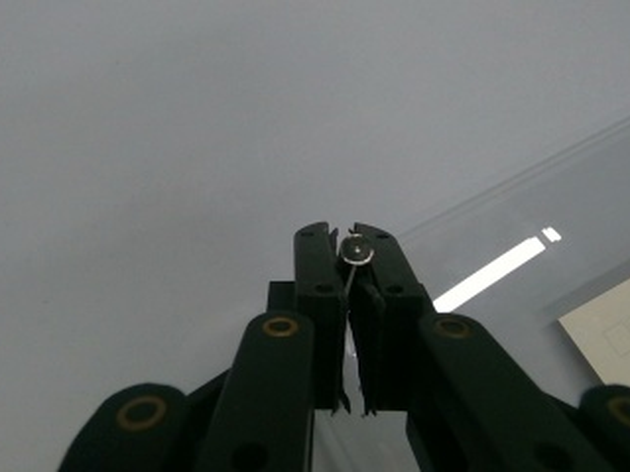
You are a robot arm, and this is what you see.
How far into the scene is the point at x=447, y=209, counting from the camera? 15.7 centimetres
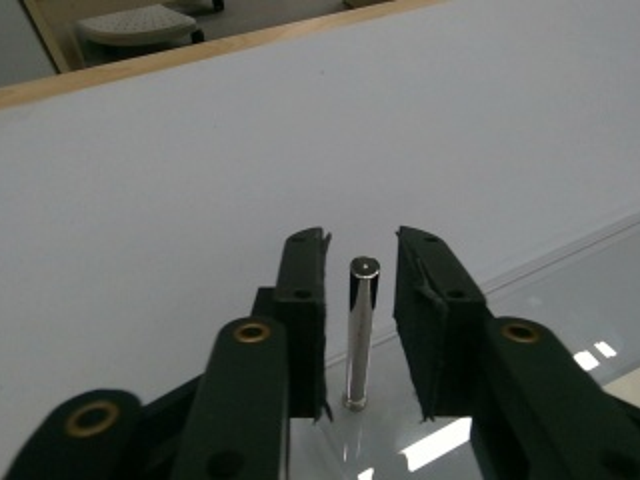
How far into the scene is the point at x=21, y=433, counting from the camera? 13.5 centimetres
